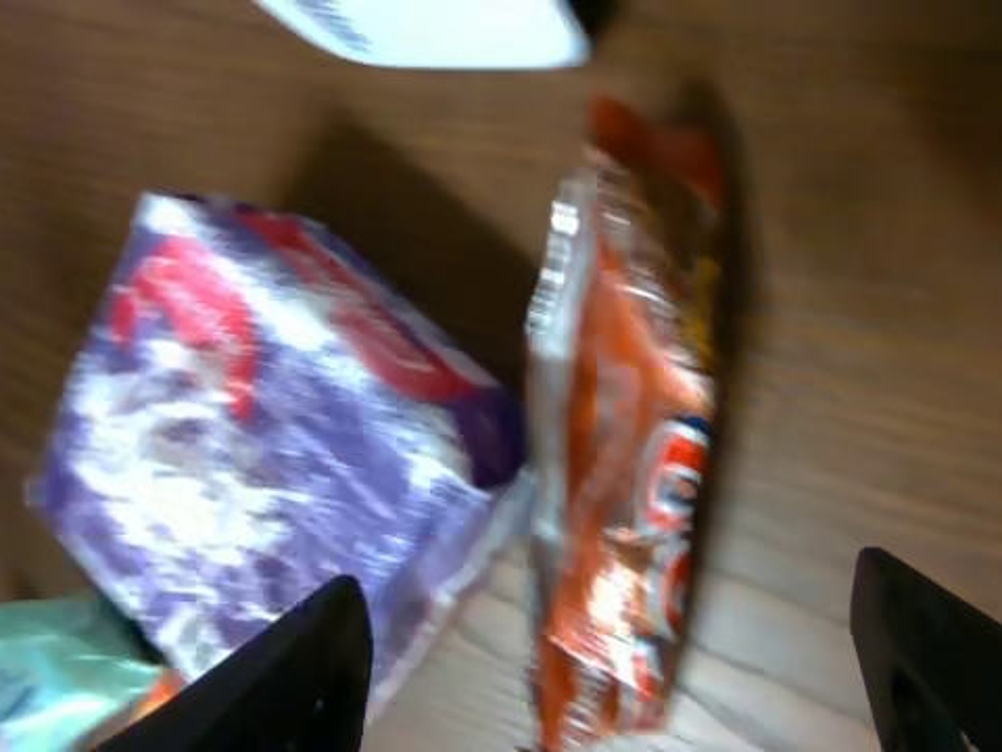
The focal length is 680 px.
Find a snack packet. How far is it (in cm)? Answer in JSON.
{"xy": [629, 481], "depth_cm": 16.4}
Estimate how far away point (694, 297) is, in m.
0.160
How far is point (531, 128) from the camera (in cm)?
20.1
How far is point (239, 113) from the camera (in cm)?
23.8
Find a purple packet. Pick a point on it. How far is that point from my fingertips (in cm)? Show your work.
Where the fingertips would meet: at (589, 622), depth ≈ 9.5 cm
Purple packet: at (264, 452), depth ≈ 17.1 cm
Ahead = object depth - fingertip depth = 17.1 - 9.5 = 7.6 cm
Right of the fingertips ≈ -8.3 cm
Down from the fingertips ≈ -1.5 cm
Total distance = sqrt(ahead^2 + right^2 + down^2) = sqrt(7.6^2 + (-8.3)^2 + (-1.5)^2) = 11.4 cm
